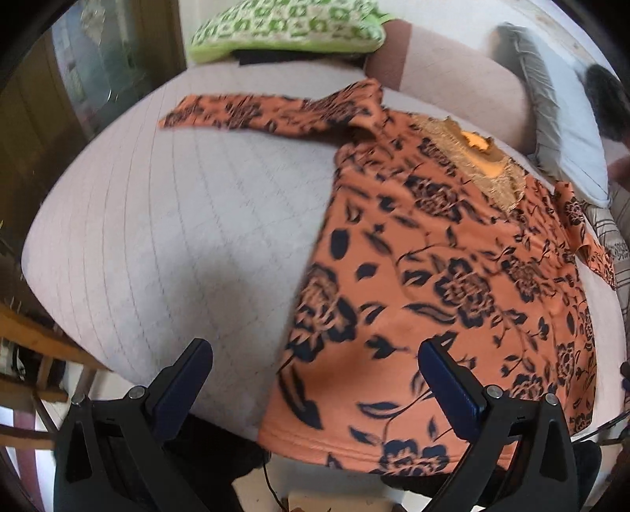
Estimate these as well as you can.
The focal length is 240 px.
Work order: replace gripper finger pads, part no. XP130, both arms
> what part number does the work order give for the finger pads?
The part number for the finger pads is XP130.
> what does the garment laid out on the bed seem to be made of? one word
Fabric
> hey which is further back, the spot at <245, 77> or the spot at <377, 151>
the spot at <245, 77>
> The spot at <377, 176> closer than the spot at <258, 97>?
yep
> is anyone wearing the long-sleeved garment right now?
No, it's lying flat on the bed.
> Estimate the distance from the camera to the quilted bed at <165, 220>.
0.204 meters
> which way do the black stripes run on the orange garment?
No stripes, it's a dark floral print.
